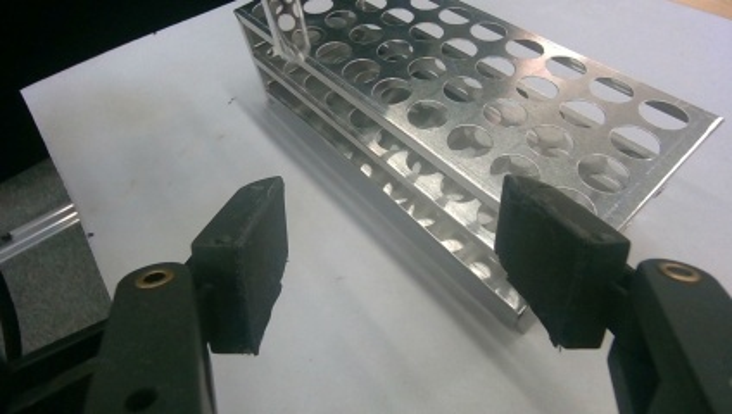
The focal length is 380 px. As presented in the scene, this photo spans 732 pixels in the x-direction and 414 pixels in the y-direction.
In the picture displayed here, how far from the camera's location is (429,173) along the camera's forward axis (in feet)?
0.595

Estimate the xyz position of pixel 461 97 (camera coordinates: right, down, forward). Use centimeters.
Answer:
(4.5, -5.1, 17.2)

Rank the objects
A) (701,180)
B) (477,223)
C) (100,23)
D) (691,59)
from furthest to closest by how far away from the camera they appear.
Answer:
(100,23), (691,59), (701,180), (477,223)

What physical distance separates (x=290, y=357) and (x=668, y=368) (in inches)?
6.11

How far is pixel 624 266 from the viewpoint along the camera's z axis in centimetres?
7.3

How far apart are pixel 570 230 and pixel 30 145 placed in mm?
1427

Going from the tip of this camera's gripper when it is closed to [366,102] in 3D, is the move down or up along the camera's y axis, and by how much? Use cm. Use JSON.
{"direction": "up", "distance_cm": 5.8}

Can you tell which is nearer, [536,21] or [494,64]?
[494,64]

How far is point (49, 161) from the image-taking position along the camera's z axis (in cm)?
119.4

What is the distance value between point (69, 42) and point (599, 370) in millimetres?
1178

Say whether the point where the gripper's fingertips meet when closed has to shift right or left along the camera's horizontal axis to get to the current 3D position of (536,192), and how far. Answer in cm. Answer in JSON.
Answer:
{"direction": "right", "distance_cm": 3.3}

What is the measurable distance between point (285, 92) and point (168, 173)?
9.8 cm

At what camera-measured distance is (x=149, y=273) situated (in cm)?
7.2

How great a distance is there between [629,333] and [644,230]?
0.561 feet

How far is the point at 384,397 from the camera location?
0.546 feet

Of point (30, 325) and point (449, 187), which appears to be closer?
point (449, 187)

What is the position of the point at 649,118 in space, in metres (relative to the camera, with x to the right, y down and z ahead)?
(0.121, -0.038, 0.158)

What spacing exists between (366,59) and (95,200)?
0.660ft

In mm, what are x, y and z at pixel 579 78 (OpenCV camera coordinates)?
(99, -60, 171)

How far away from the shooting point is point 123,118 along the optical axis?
11.50 inches

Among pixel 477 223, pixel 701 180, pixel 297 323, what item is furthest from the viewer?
pixel 701 180

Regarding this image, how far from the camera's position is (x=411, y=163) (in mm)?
186

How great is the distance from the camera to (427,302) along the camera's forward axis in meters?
0.190

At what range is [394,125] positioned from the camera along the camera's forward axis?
164mm

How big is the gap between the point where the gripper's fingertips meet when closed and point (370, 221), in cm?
10.8

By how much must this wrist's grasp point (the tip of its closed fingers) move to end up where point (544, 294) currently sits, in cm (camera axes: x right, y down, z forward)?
(3.2, 1.1, -2.7)

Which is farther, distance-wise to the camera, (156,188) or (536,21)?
(536,21)
